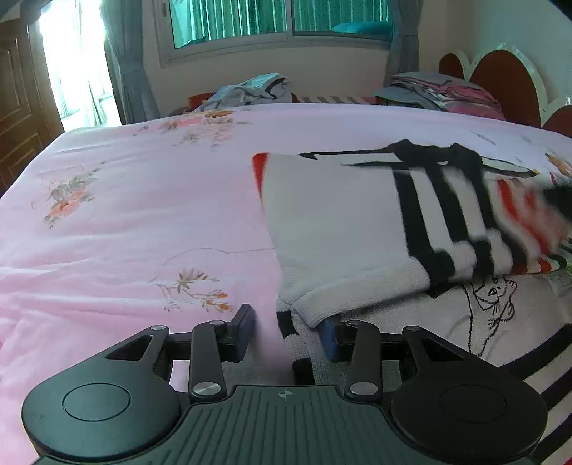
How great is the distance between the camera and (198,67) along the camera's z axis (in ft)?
4.593

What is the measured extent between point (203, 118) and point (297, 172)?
30.6 centimetres

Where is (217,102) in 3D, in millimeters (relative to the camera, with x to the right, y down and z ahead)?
(-320, -668, 1075)

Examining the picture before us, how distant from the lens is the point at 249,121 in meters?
0.412

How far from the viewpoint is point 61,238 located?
212mm

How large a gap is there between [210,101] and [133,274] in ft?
3.868

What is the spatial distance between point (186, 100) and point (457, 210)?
182.7cm

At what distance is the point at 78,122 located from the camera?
2.432m

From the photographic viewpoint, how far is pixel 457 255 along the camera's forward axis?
0.169m

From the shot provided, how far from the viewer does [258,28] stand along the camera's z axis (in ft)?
4.609

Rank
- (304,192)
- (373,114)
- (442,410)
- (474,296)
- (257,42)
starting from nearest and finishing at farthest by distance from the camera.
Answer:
(442,410), (474,296), (304,192), (373,114), (257,42)

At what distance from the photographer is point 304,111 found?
0.447 metres

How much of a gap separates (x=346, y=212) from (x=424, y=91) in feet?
4.050

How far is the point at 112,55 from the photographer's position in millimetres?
1122

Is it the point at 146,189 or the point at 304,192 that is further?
the point at 146,189

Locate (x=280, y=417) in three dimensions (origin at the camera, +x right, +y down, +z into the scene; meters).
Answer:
(-0.001, 0.038, 0.052)

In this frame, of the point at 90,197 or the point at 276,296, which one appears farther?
the point at 90,197

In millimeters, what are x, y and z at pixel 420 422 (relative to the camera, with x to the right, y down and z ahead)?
(30, 39, 45)

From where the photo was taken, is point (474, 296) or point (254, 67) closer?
point (474, 296)

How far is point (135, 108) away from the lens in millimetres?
1383

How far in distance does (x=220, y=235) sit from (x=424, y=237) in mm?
160

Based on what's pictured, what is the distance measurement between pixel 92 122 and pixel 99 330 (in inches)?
147.58

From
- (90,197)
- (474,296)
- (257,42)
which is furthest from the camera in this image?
(257,42)
